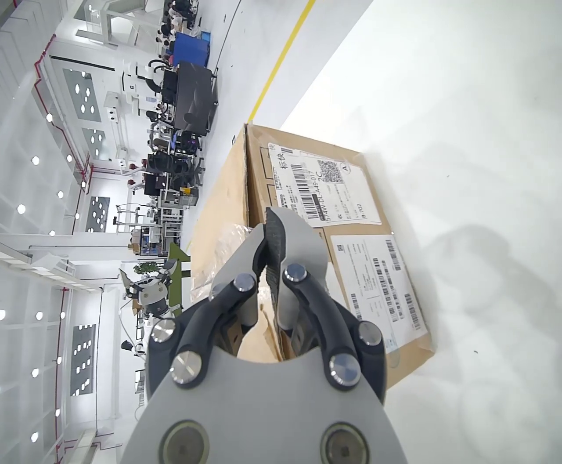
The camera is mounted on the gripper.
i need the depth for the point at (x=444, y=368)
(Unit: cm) 17.8 centimeters from the camera.
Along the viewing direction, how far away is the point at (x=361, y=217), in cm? Its depth is about 21.2 centimeters.
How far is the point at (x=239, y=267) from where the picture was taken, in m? Somewhere near 0.095 meters.
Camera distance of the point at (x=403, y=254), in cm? I'd estimate 21.8 centimeters.
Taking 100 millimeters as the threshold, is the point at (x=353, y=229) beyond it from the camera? Yep.
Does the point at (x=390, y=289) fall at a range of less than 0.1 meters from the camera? Nope.
